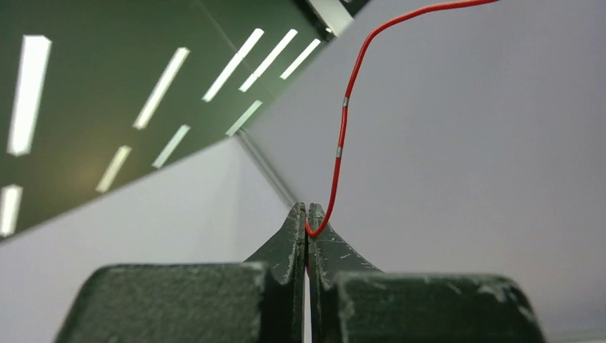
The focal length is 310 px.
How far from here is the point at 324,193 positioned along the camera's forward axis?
99.3cm

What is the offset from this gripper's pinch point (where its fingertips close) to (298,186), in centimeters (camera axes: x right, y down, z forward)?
(-3.2, 3.2, 88.4)

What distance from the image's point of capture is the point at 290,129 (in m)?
0.964

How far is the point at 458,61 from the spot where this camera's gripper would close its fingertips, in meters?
0.679

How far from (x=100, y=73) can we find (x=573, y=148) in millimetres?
2700

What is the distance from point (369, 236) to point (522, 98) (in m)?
0.550

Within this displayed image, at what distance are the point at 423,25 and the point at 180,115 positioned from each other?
2.840 m

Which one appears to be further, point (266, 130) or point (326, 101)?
point (266, 130)

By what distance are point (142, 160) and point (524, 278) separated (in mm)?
3309

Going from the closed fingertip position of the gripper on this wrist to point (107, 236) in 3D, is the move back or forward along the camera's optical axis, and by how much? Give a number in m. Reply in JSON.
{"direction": "forward", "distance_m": 0.501}

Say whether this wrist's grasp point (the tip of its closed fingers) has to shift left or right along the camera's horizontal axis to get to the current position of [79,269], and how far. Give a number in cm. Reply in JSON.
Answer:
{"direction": "left", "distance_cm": 44.2}

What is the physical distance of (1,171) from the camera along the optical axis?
7.435ft

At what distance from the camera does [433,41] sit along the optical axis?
690 millimetres

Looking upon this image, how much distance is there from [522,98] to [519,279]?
1.538 feet

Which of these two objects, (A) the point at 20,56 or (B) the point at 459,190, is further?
(A) the point at 20,56

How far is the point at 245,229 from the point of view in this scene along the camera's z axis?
0.904 meters

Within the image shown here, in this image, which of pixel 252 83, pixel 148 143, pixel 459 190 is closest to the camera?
pixel 459 190

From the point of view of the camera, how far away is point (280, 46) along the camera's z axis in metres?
3.172

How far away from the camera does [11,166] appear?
7.532ft

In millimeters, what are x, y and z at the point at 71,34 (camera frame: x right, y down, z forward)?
(-1499, -869, 1936)

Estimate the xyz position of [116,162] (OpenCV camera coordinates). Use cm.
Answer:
(-183.4, -8.6, 292.7)

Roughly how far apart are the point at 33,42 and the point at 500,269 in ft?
8.316

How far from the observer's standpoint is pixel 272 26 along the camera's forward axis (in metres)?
2.915

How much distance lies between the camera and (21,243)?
0.550m

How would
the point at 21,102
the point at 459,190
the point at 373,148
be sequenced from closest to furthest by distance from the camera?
1. the point at 459,190
2. the point at 373,148
3. the point at 21,102

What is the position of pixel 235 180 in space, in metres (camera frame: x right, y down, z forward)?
(-0.226, 0.028, 0.963)

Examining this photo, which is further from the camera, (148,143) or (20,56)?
(148,143)
